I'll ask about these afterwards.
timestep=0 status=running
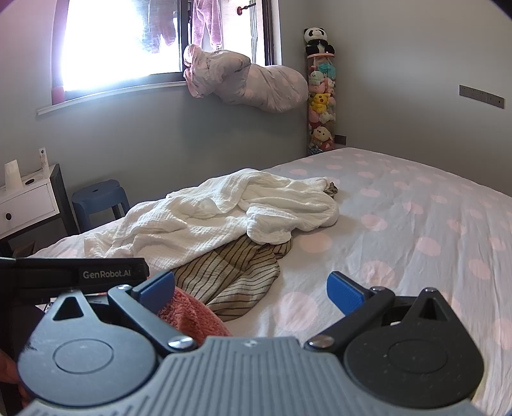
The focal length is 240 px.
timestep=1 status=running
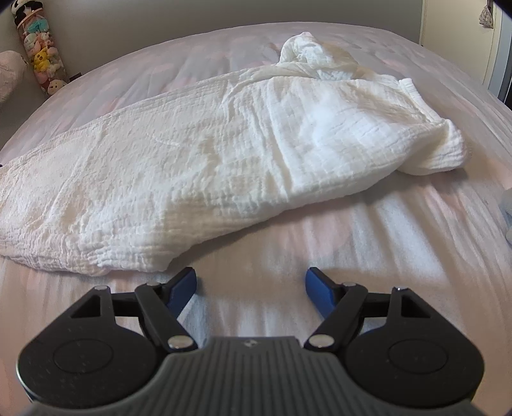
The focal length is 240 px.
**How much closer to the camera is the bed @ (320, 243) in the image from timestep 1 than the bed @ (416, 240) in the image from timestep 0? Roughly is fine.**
12 inches.

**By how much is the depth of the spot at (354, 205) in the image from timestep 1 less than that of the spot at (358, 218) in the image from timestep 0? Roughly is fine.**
15 inches.

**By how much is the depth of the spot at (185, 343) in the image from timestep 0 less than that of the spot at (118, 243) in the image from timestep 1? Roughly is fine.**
4 inches.

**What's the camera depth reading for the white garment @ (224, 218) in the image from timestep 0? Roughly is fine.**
~20 inches.

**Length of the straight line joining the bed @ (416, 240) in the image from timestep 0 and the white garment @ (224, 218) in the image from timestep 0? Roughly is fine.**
~18 inches.

